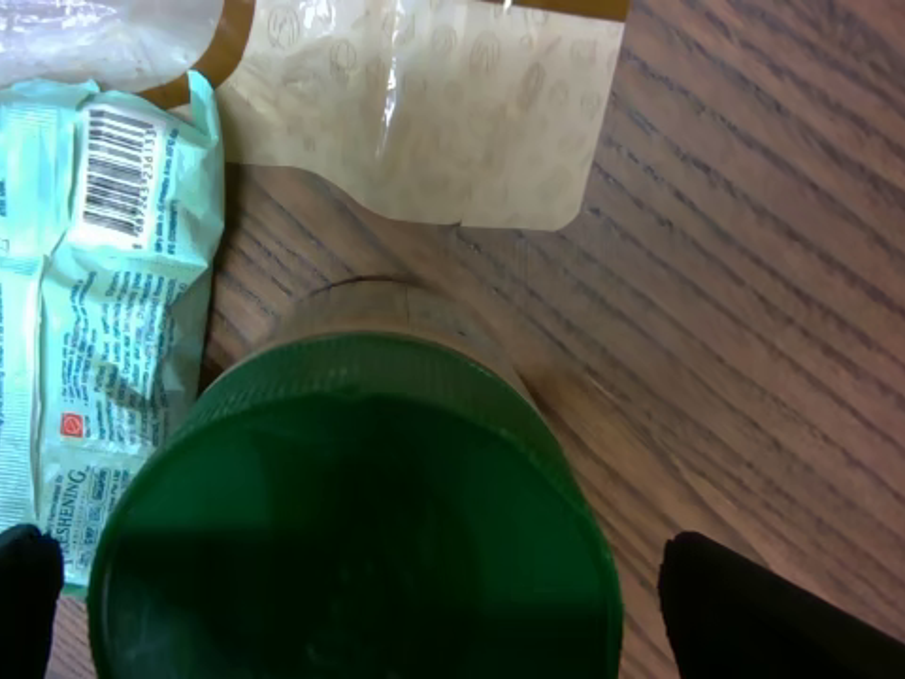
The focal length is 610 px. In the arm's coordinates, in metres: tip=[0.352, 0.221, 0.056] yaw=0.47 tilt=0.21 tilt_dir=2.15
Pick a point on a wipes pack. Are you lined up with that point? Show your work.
Wipes pack: at (38, 323)
Where the gripper would land: (370, 561)
Error right in the image ≈ -0.073 m
Error up in the image ≈ 0.029 m
Image right, in the arm's axes = (cos(yaw), sin(yaw)) = (cos(0.47), sin(0.47)) = (0.892, 0.453)
Image up, in the arm's axes = (-sin(yaw), cos(yaw)) = (-0.453, 0.892)
Move = error right * image right + error up * image up = -0.073 * (0.892, 0.453) + 0.029 * (-0.453, 0.892) = (-0.078, -0.007) m
Target = tip + move = (0.352, 0.221) + (-0.078, -0.007) = (0.274, 0.214) m
Distance to move = sqrt((-0.078)^2 + (-0.007)^2) = 0.078 m
Lined up (within 0.02 m)? 0.078 >= 0.02, so no
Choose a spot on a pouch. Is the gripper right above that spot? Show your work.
Pouch: at (423, 104)
Where the gripper would land: (370, 561)
Error right in the image ≈ 0.009 m
Error up in the image ≈ 0.073 m
Image right, in the arm's axes = (cos(yaw), sin(yaw)) = (cos(0.47), sin(0.47)) = (0.892, 0.453)
Image up, in the arm's axes = (-sin(yaw), cos(yaw)) = (-0.453, 0.892)
Move = error right * image right + error up * image up = 0.009 * (0.892, 0.453) + 0.073 * (-0.453, 0.892) = (-0.025, 0.069) m
Target = tip + move = (0.352, 0.221) + (-0.025, 0.069) = (0.327, 0.290) m
Distance to move = sqrt((-0.025)^2 + 0.069^2) = 0.073 m
Lined up (within 0.02 m)? 0.073 >= 0.02, so no
